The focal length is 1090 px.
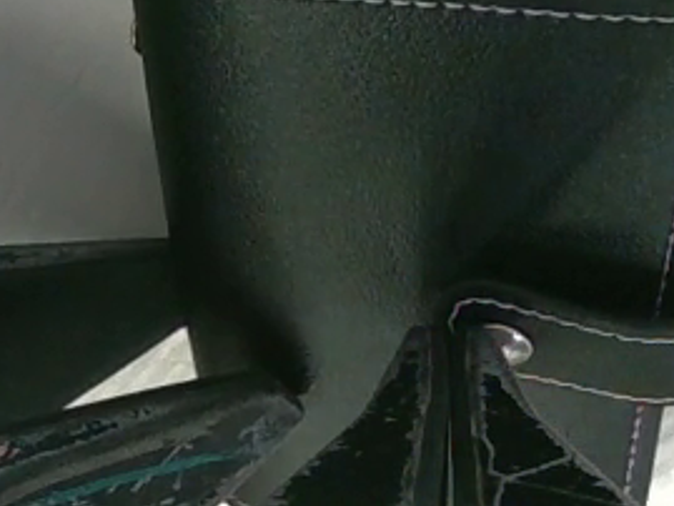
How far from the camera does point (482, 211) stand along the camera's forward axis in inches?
5.57

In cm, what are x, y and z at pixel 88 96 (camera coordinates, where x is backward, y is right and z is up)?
(-16.7, -3.6, 2.4)

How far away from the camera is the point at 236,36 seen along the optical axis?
0.136 meters

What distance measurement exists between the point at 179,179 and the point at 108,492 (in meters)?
0.043

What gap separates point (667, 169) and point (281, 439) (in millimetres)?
73

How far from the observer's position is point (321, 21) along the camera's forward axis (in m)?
0.132

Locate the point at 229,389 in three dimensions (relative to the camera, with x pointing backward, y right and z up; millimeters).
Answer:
(-155, -14, -19)

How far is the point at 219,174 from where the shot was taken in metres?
0.148

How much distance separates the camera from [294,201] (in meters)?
0.147

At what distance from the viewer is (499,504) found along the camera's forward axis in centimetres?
8.4

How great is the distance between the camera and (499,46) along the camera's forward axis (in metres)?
0.129

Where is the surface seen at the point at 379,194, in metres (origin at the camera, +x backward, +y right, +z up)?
(-0.144, 0.006, 0.008)

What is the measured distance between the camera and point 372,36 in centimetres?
13.2

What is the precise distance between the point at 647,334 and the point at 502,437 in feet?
0.159

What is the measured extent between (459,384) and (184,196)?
55mm

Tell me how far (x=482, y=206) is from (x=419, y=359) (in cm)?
2.5

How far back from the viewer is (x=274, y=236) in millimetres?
152
